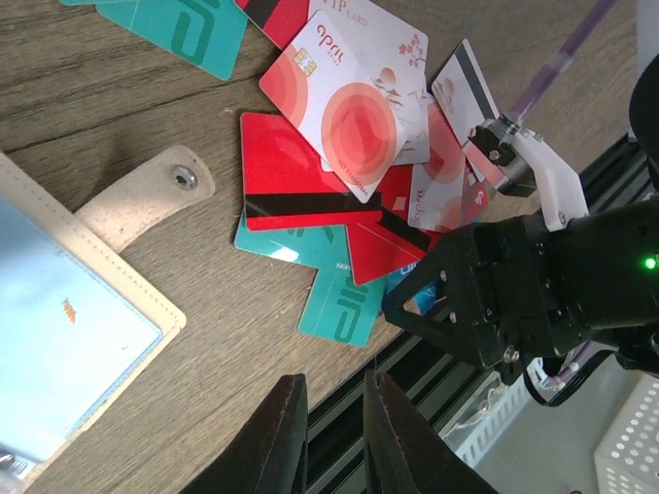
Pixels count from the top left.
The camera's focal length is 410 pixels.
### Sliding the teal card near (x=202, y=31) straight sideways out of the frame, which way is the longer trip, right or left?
right

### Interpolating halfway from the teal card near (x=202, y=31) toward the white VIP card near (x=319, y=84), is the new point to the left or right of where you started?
right

